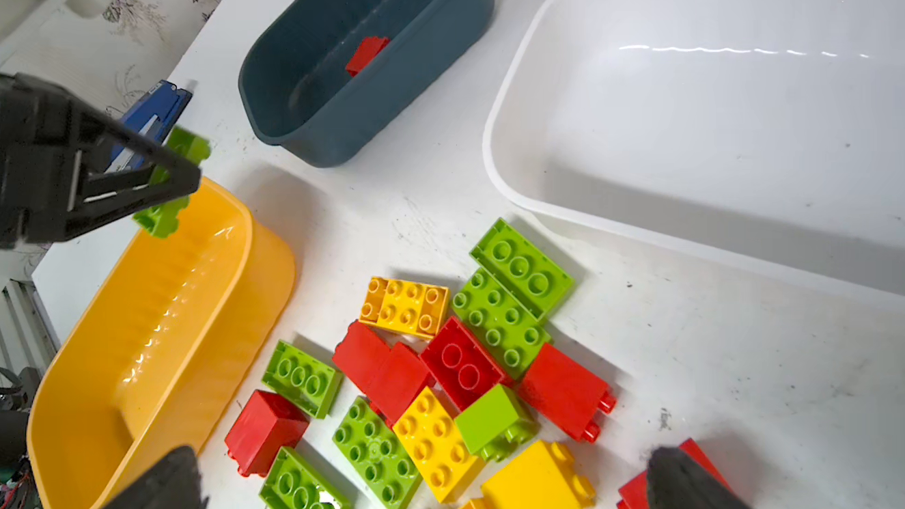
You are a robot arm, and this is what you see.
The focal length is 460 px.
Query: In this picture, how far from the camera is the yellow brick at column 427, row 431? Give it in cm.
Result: 26.3
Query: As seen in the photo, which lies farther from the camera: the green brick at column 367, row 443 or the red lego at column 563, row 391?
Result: green brick
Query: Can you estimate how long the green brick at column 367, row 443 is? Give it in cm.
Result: 6.4
